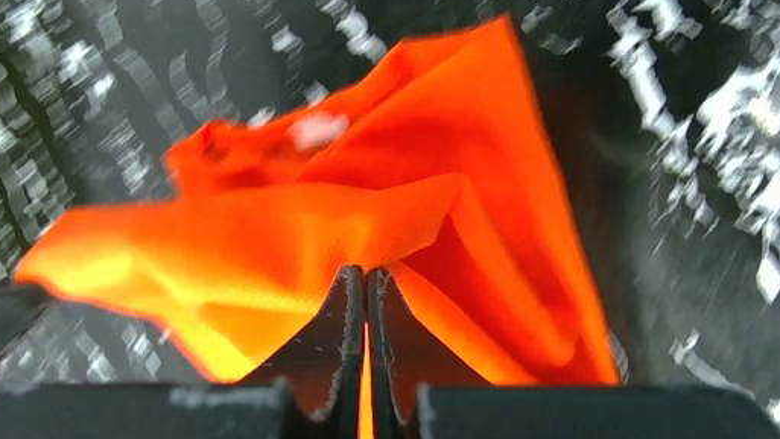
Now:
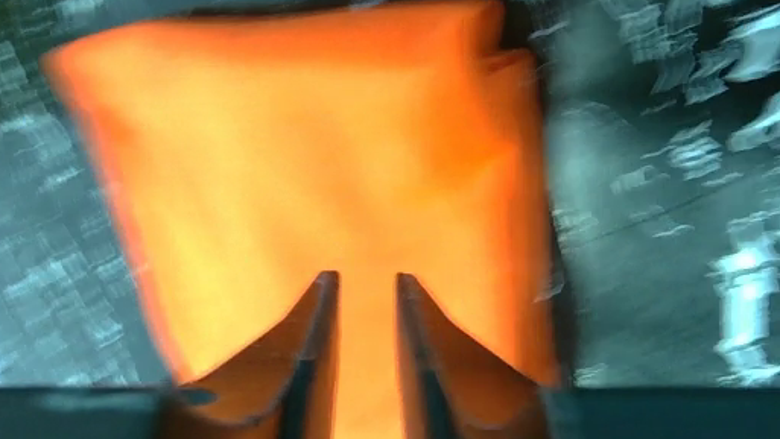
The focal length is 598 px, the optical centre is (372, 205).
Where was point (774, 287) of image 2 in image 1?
[652, 59]
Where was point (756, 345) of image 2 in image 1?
[662, 115]
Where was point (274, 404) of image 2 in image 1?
on the gripper
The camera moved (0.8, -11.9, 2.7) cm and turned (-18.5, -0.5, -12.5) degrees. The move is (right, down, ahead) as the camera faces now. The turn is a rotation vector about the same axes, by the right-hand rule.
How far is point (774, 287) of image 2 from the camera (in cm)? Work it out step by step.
In image 1: (652, 59)
Lens distortion: small
Without the rotation = (652, 59) rotated by (18.5, 0.5, 12.5) degrees = (746, -92)
Disparity in y = -92 - 287 = -379 px
Pixels from centre = -92 - 205 = -297 px
Depth = (focal length * move down - pixels from centre * move ahead) / disparity = (598 * (-11.9) - (-297) * 2.7) / (-379) = (-7116.2 - (-801.9)) / (-379) = -6314.3 / (-379) = 16.7 cm
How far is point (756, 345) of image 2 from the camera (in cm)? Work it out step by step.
In image 1: (662, 115)
Lens distortion: small
Without the rotation = (662, 115) rotated by (18.5, 0.5, 12.5) degrees = (731, -24)
Disparity in y = -24 - 345 = -369 px
Pixels from centre = -24 - 205 = -229 px
Depth = (focal length * move down - pixels from centre * move ahead) / disparity = (598 * (-11.9) - (-229) * 2.7) / (-369) = (-7116.2 - (-618.3)) / (-369) = -6497.9 / (-369) = 17.6 cm
